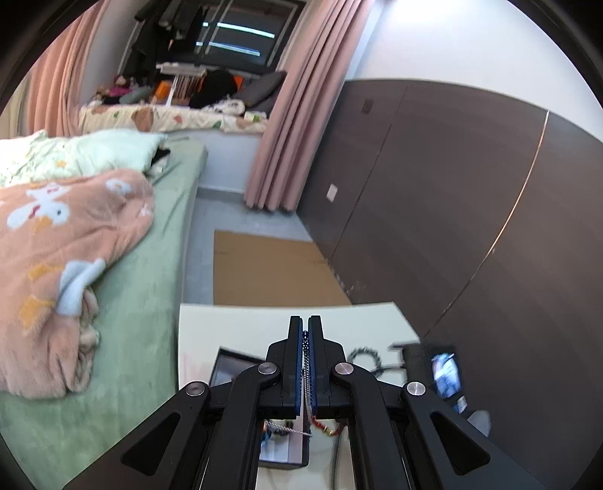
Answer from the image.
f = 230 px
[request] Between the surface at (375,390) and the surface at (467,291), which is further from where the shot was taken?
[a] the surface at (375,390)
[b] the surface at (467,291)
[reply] [b] the surface at (467,291)
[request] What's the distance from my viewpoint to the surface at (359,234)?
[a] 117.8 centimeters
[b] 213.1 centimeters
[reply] [a] 117.8 centimeters
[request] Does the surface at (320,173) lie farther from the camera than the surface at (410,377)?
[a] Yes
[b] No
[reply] [a] Yes
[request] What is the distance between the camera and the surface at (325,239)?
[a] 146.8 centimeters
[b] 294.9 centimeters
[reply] [a] 146.8 centimeters
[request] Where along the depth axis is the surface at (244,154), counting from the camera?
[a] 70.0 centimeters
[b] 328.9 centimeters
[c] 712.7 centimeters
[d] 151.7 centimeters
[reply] [d] 151.7 centimeters
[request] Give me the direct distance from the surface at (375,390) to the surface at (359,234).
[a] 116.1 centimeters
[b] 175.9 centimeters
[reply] [a] 116.1 centimeters
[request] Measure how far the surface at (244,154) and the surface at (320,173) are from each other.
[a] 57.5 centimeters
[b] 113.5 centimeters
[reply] [a] 57.5 centimeters
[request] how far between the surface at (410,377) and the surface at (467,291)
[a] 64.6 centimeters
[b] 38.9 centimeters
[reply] [a] 64.6 centimeters
